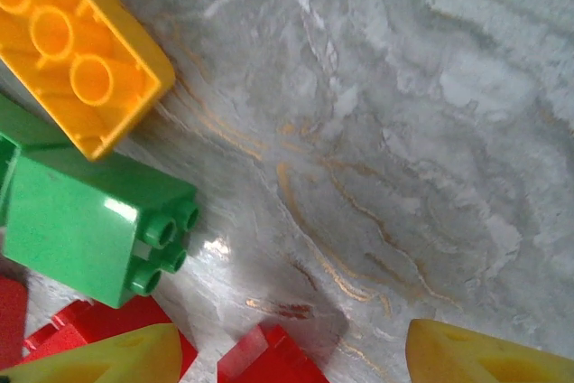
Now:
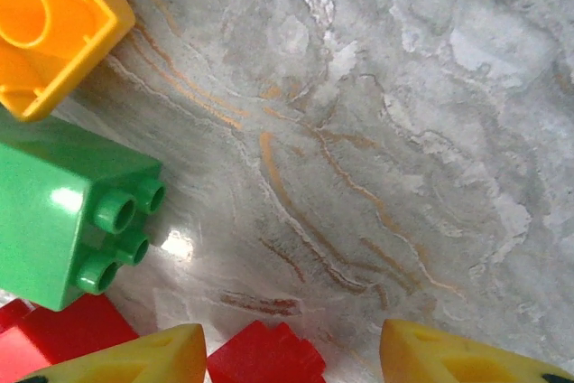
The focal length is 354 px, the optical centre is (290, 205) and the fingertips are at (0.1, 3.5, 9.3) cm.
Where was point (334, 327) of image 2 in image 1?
[344, 331]
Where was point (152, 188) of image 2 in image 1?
[188, 210]
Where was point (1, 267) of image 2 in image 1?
[72, 273]
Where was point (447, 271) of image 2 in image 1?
[444, 284]
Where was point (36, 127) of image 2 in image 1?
[100, 163]
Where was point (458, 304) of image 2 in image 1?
[456, 314]
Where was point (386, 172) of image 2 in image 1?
[387, 196]
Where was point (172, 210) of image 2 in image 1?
[206, 227]
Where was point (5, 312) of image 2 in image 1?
[69, 310]
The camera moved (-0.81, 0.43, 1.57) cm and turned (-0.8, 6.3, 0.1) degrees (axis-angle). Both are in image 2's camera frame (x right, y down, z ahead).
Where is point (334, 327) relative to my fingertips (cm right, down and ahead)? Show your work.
Same point in image 1: (344, 331)
Lens distortion: small
With the camera's turn undone = (344, 331) rotated by (0.8, -6.3, -0.1) degrees = (305, 324)
Shift in x = 305 - 334 = -29 px
Pixels from centre = 305 - 290 = 15 px
Depth = (focal length * move right - pixels from centre * move ahead) / shift = (354 * (-0.81) - 15 * 1.57) / (-29) = (-286.74 - 23.55) / (-29) = -310.29 / (-29) = 10.7 cm
Right of the camera = (x - centre x) * depth / focal length = (334 - 290) * 10.7 / 354 = 1.3 cm
Down from the camera = (y - centre y) * depth / focal length = (327 - 205) * 10.7 / 354 = 3.7 cm
Offset = (right, down, depth) - fingertips = (1.3, 3.7, 10.7) - (0.1, 3.5, 9.3) = (1.2, 0.2, 1.4) cm
If I closed now, would that point be between the fingertips? maybe
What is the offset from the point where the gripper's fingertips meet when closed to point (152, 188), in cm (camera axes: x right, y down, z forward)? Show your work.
Same point in image 1: (188, 210)
Lens distortion: small
With the camera's turn undone = (188, 210) rotated by (0.8, -6.3, -0.1) degrees = (144, 205)
Shift in y = 205 - 188 = 17 px
Pixels from centre = 205 - 205 = 0 px
Depth = (focal length * move down - pixels from centre * move ahead) / shift = (354 * 0.43 - 0 * 1.57) / 17 = (152.22 - 0) / 17 = 152.22 / 17 = 9.0 cm
Right of the camera = (x - centre x) * depth / focal length = (152 - 290) * 9.0 / 354 = -3.5 cm
Down from the camera = (y - centre y) * depth / focal length = (188 - 205) * 9.0 / 354 = -0.4 cm
Offset = (right, down, depth) - fingertips = (-3.5, -0.4, 9.0) - (0.1, 3.5, 9.3) = (-3.6, -3.9, -0.3) cm
If I closed now, would that point be between the fingertips? no
